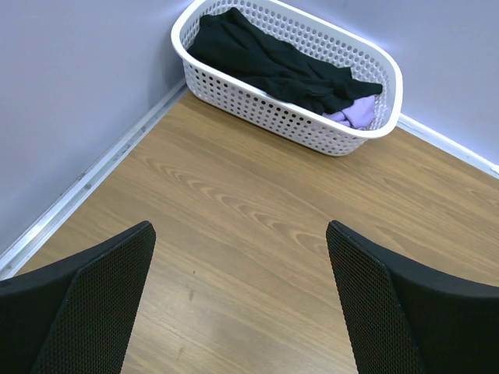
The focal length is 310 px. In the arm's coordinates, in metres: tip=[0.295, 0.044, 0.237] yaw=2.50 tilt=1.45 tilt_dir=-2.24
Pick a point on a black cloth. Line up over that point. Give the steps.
Black cloth: pixel (229, 44)
Spot straight below the gripper: (200, 311)
Error right in the picture: about 0.005 m
Error up in the picture: about 0.344 m
Picture right, in the arm's axes = (cos(yaw), sin(yaw)) = (cos(2.50), sin(2.50)) = (-0.801, 0.598)
Picture up, in the arm's axes = (-sin(yaw), cos(yaw)) = (-0.598, -0.801)
Move = error right * picture right + error up * picture up = 0.005 * (-0.801, 0.598) + 0.344 * (-0.598, -0.801) = (-0.210, -0.273) m
Target = tip + move = (0.295, 0.044) + (-0.210, -0.273) = (0.085, -0.229) m
Length of the move = sqrt((-0.210)^2 + (-0.273)^2) = 0.344 m
Lined up to begin with (within 0.02 m)? 0.344 >= 0.02, so no
